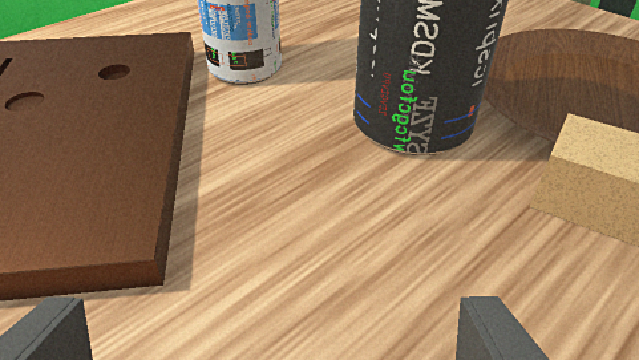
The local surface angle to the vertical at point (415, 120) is 0 deg.
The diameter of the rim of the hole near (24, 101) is 2 centimetres.
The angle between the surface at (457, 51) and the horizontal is 90 deg.
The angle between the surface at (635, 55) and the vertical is 69 deg.
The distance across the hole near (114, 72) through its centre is 2 centimetres.
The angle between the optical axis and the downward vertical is 48 deg.
